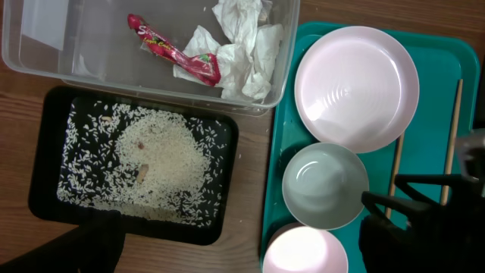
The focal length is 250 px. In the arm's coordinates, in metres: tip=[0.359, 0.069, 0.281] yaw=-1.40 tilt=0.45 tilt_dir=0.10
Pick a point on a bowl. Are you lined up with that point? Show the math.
Bowl: pixel (326, 180)
Spot straight below the gripper: (235, 157)
Gap right in the picture ≈ 0.140 m
Gap up in the picture ≈ -0.034 m
Picture right, in the arm's axes = (cos(yaw), sin(yaw)) = (cos(-1.40), sin(-1.40)) = (0.170, -0.985)
Picture up, in the arm's axes = (-sin(yaw), cos(yaw)) = (0.985, 0.170)
Move = gap right × picture right + gap up × picture up = 0.140 × (0.170, -0.985) + (-0.034) × (0.985, 0.170) = (-0.010, -0.144) m
Target = tip + move = (0.359, 0.069) + (-0.010, -0.144) = (0.349, -0.075) m
Length of the move = √((-0.010)² + (-0.144)²) = 0.144 m
Lined up (within 0.02 m)? 0.144 ≥ 0.02, so no
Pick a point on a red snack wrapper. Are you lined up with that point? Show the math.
Red snack wrapper: pixel (201, 65)
Spot straight below the gripper: (235, 157)
Gap right in the picture ≈ -0.050 m
Gap up in the picture ≈ 0.130 m
Picture right, in the arm's axes = (cos(yaw), sin(yaw)) = (cos(-1.40), sin(-1.40)) = (0.170, -0.985)
Picture up, in the arm's axes = (-sin(yaw), cos(yaw)) = (0.985, 0.170)
Move = gap right × picture right + gap up × picture up = -0.050 × (0.170, -0.985) + 0.130 × (0.985, 0.170) = (0.120, 0.071) m
Target = tip + move = (0.359, 0.069) + (0.120, 0.071) = (0.479, 0.140) m
Length of the move = √(0.120² + 0.071²) = 0.139 m
Lined up (within 0.02 m)? 0.139 ≥ 0.02, so no
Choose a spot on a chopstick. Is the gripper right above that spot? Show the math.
Chopstick: pixel (449, 163)
Spot straight below the gripper: (235, 157)
Gap right in the picture ≈ 0.337 m
Gap up in the picture ≈ -0.006 m
Picture right, in the arm's axes = (cos(yaw), sin(yaw)) = (cos(-1.40), sin(-1.40)) = (0.170, -0.985)
Picture up, in the arm's axes = (-sin(yaw), cos(yaw)) = (0.985, 0.170)
Move = gap right × picture right + gap up × picture up = 0.337 × (0.170, -0.985) + (-0.006) × (0.985, 0.170) = (0.051, -0.333) m
Target = tip + move = (0.359, 0.069) + (0.051, -0.333) = (0.410, -0.264) m
Length of the move = √(0.051² + (-0.333)²) = 0.337 m
Lined up (within 0.02 m)? 0.337 ≥ 0.02, so no
